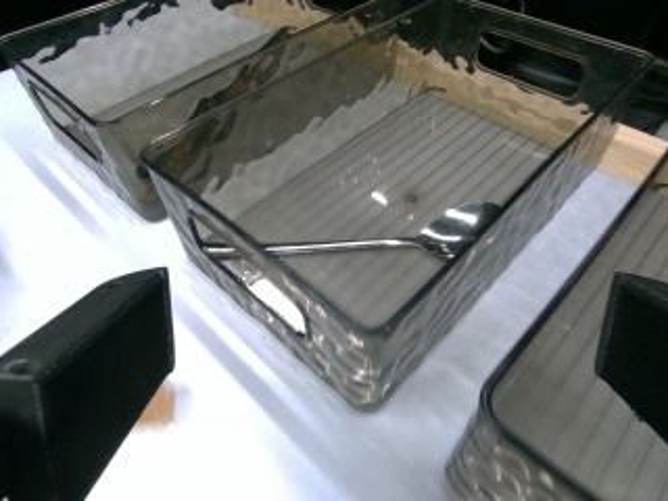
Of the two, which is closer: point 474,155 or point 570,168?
point 570,168

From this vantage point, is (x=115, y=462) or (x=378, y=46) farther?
(x=378, y=46)

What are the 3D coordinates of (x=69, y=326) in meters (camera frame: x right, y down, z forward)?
(-0.039, 0.011, 0.067)

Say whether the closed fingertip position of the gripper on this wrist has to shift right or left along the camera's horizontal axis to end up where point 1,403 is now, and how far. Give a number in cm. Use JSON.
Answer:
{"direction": "left", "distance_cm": 5.1}

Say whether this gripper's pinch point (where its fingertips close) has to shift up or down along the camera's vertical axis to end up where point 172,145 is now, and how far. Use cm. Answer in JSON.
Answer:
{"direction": "up", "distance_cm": 6.1}

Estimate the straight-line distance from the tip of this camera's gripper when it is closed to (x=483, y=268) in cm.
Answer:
11.9

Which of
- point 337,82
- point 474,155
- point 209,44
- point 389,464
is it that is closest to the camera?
point 389,464

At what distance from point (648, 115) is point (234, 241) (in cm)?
163.1

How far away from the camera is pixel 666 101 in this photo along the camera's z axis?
4.699 ft

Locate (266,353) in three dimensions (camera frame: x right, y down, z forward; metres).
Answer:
(-0.035, 0.053, 0.233)

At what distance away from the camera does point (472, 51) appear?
0.35 metres

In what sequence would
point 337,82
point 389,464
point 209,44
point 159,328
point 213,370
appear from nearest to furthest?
point 159,328 < point 389,464 < point 213,370 < point 337,82 < point 209,44

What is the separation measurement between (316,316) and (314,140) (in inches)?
6.92

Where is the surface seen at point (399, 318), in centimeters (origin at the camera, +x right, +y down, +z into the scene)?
(2.2, 2.3, 15.5)

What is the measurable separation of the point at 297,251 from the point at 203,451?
12.0 centimetres

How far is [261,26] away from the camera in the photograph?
457 mm

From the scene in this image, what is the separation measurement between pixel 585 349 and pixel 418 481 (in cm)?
10.7

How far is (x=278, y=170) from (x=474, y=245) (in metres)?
0.17

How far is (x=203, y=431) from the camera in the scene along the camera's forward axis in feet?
0.68

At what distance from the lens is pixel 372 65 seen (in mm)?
318

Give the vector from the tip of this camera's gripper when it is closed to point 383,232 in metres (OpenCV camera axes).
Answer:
(0.021, -0.018, 0.170)

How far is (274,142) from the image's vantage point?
290 mm

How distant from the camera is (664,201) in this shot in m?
0.29

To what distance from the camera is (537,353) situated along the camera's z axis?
222mm

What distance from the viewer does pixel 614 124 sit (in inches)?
10.80

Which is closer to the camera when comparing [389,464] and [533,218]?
[389,464]

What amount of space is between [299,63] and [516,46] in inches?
6.31
